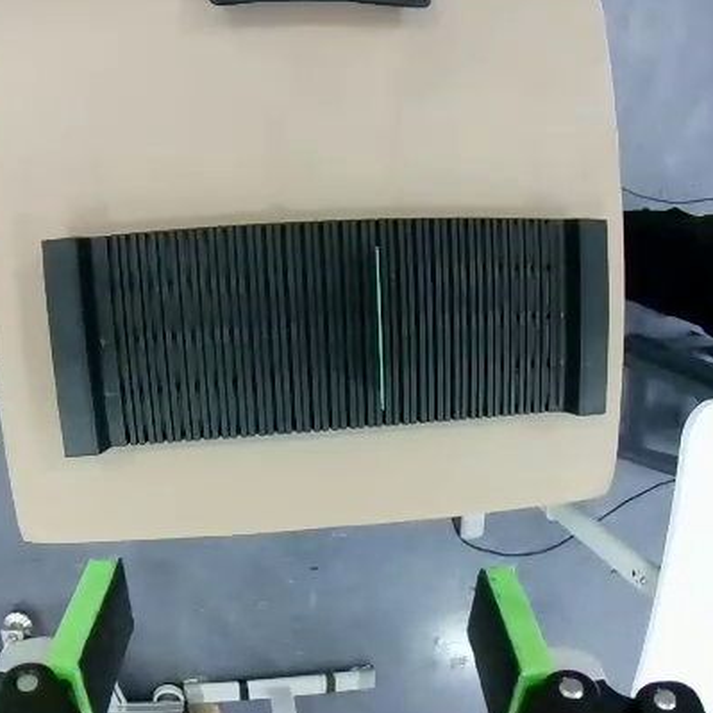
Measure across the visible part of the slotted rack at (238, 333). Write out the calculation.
True size ≈ 17.8 cm
Opposite edges: (323, 222), (340, 429)
Size in the image = √((340 - 323)² + (429 - 222)²) = 208 px
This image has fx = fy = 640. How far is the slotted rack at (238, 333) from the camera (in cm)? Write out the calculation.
Distance from the camera = focal length × true size / size in the image = 640 × 17.8 / 208 = 54.8 cm
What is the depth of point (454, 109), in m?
0.527
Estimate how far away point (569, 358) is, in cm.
55.5
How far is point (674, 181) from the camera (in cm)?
145.3
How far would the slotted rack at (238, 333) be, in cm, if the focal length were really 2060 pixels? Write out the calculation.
Distance from the camera = focal length × true size / size in the image = 2060 × 17.8 / 208 = 176.3 cm
